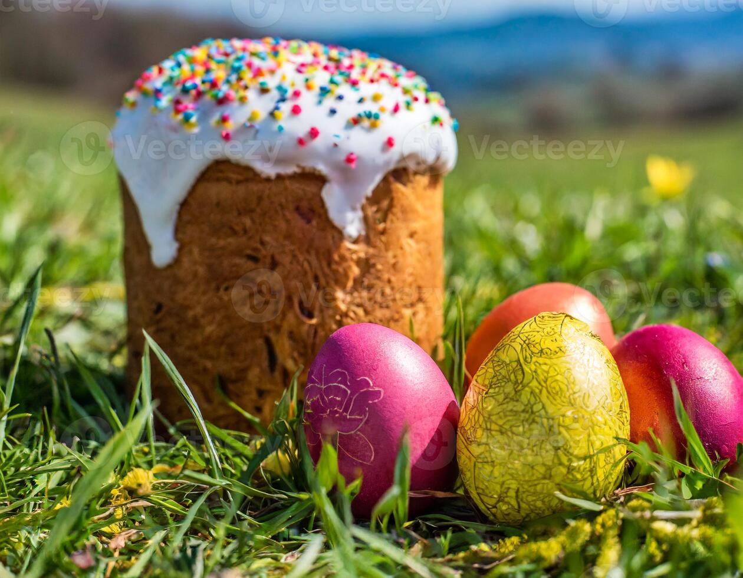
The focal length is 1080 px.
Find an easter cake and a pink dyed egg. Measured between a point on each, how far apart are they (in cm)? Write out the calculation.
Easter cake: pixel (276, 210), depth ~ 33.8 cm
Pink dyed egg: pixel (381, 412), depth ~ 28.3 cm
Difference in the image plane ~ 6.6 cm
Depth difference = 33.8 - 28.3 = 5.5 cm
Distance = sqrt(difference in the image plane**2 + depth difference**2) = sqrt(6.6**2 + 5.5**2) = 8.6 cm
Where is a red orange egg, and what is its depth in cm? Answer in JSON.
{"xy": [532, 308], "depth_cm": 33.1}
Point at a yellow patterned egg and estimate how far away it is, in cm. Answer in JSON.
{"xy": [543, 421], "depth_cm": 27.3}
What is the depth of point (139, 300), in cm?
35.9
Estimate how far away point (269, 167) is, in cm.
33.2
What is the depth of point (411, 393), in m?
0.29
